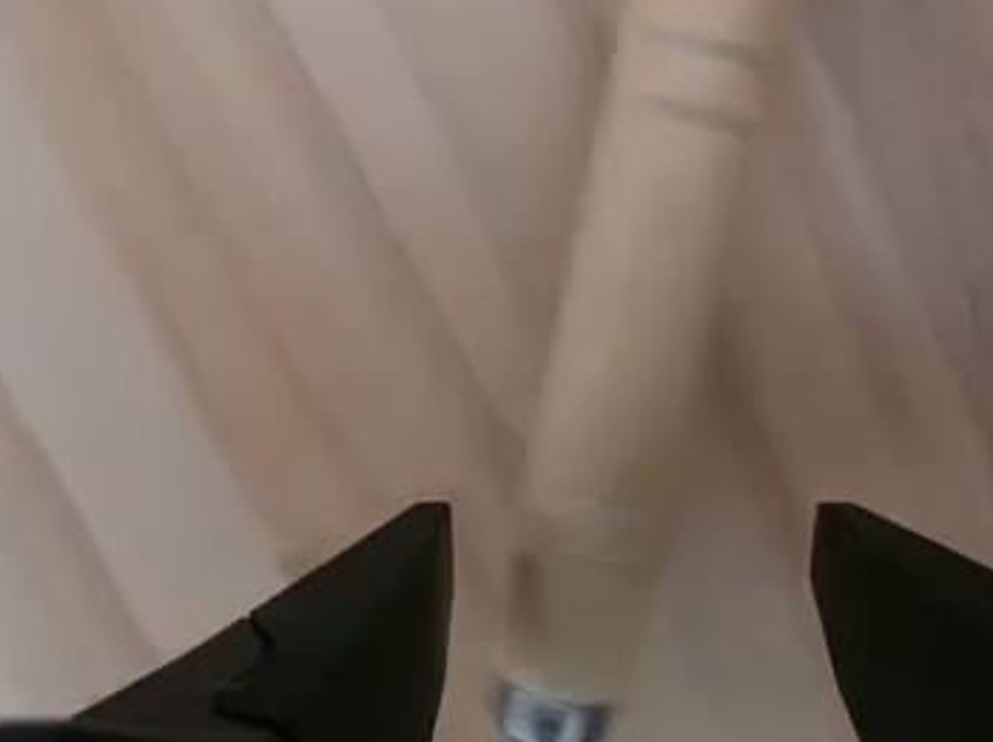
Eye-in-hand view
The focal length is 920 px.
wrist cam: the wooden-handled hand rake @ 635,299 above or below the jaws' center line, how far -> Up: 3.0 centimetres.
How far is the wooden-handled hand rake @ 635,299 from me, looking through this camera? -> Roughly 10.1 centimetres.
